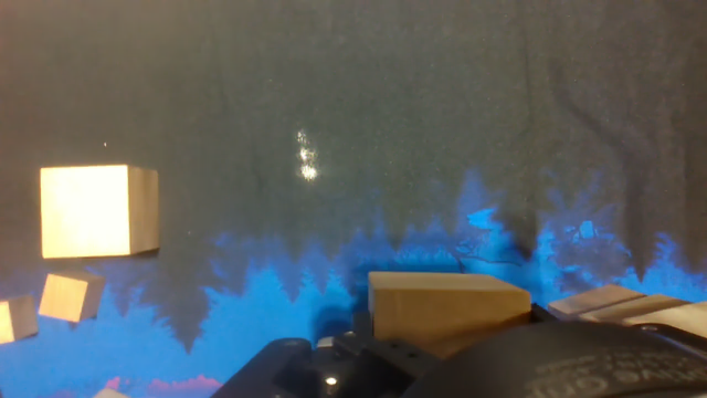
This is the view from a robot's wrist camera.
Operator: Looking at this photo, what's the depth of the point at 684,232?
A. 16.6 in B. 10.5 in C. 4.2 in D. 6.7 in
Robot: A
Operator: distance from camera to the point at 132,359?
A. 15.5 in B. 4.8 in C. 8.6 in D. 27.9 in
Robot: A
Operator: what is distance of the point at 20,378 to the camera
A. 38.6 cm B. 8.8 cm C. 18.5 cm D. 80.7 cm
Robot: A
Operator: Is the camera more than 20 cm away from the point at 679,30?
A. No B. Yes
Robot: B
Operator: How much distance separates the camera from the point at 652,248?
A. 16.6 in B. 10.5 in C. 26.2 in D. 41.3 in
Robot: A
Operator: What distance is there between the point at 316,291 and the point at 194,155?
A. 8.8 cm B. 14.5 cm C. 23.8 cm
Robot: B
